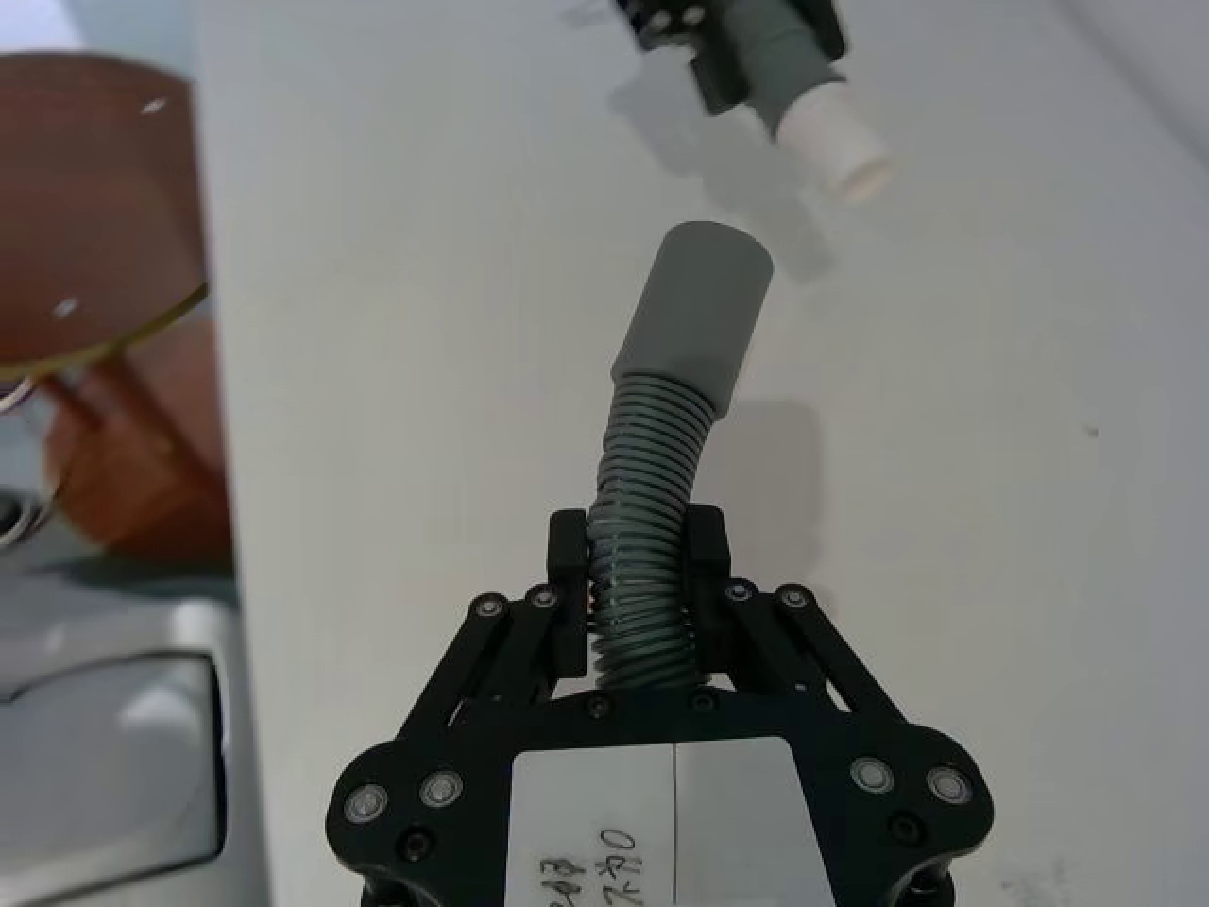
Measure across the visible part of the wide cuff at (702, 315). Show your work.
Physical size ~ 2.7 cm
Opposite edges: (641, 294), (752, 333)
Apparent size = sqrt((752 - 641)**2 + (333 - 294)**2) = 118 px
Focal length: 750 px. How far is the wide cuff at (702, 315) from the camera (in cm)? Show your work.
Depth = focal length * physical size / apparent size = 750 * 2.7 / 118 = 17.2 cm
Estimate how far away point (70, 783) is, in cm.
41.9
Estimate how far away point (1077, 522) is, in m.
0.278
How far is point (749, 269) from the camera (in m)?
0.171
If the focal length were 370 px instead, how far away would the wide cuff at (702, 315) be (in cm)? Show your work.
Depth = focal length * physical size / apparent size = 370 * 2.7 / 118 = 8.5 cm
